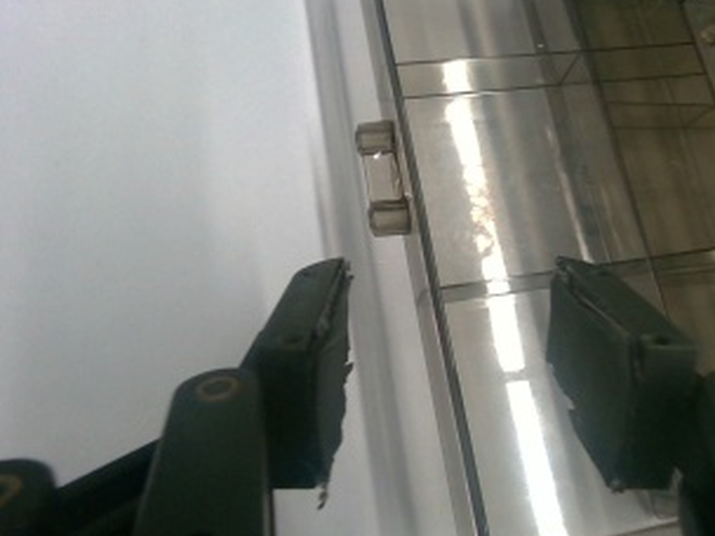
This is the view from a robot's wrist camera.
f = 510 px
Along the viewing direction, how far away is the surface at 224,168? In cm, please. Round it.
About 18 cm from the camera.
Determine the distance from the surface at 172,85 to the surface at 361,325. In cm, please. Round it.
My estimate is 11 cm.
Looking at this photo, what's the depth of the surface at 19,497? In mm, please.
That's 57 mm.
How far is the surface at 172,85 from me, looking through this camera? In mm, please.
Looks like 190 mm.
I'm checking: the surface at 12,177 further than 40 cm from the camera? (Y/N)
N
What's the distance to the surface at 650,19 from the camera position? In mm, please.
I'd estimate 233 mm.
